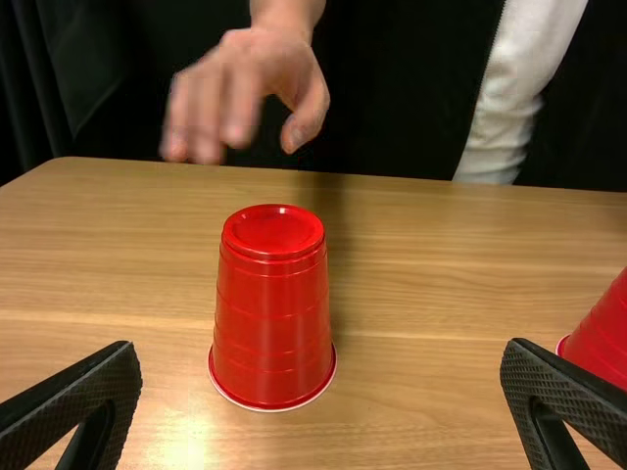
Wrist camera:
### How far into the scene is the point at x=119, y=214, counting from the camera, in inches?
That's 18.1 inches.

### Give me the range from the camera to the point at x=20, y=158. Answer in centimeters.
The point at x=20, y=158 sits about 64.0 centimeters away.

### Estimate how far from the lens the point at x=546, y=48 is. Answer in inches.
About 21.7 inches from the camera.

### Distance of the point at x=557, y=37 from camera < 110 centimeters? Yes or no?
Yes.

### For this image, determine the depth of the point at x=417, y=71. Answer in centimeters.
I'd say 57.5 centimeters.

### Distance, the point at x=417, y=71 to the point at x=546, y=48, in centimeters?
Looks like 18.5 centimeters.

